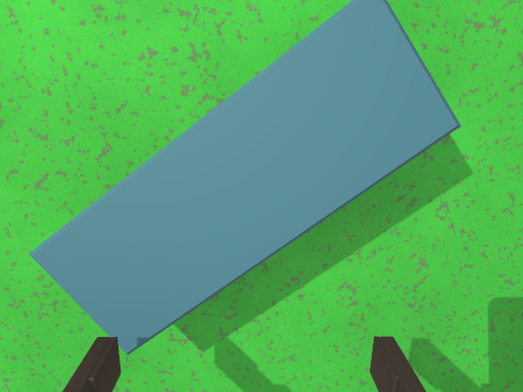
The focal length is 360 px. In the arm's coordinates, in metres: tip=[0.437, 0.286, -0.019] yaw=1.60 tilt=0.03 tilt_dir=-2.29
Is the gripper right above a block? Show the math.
Block: pixel (251, 175)
Spot straight below the gripper: (250, 286)
Gap right in the picture ≈ 0.001 m
Gap up in the picture ≈ 0.057 m
Picture right, in the arm's axes = (cos(yaw), sin(yaw)) = (cos(1.60), sin(1.60)) = (-0.029, 1.000)
Picture up, in the arm's axes = (-sin(yaw), cos(yaw)) = (-1.000, -0.029)
Move = gap right × picture right + gap up × picture up = 0.001 × (-0.029, 1.000) + 0.057 × (-1.000, -0.029) = (-0.057, -0.001) m
New position = tip + move = (0.437, 0.286) + (-0.057, -0.001) = (0.380, 0.285) m
Length of the move = √((-0.057)² + (-0.001)²) = 0.057 m
Lined up (within 0.02 m)? 0.057 ≥ 0.02, so no
